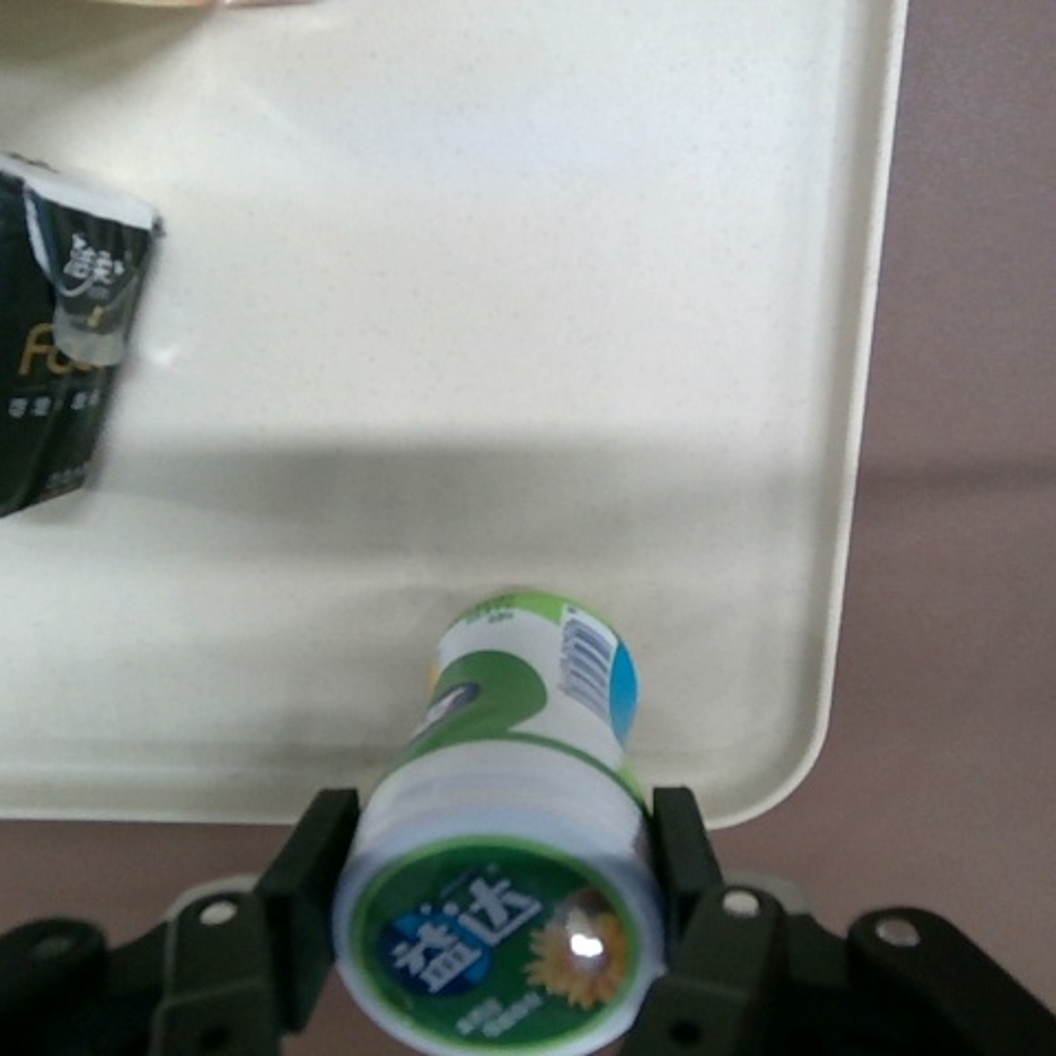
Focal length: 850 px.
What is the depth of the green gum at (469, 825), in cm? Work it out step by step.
Real span ≈ 4.6 cm
Edges: (359, 825), (645, 825)
Span in the image = 645 - 359 = 286 px
Depth = focal length × real span / span in the image = 850 × 4.6 / 286 = 13.7 cm
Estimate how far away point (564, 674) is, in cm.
18.0
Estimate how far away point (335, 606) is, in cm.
22.5
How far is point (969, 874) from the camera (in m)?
0.25
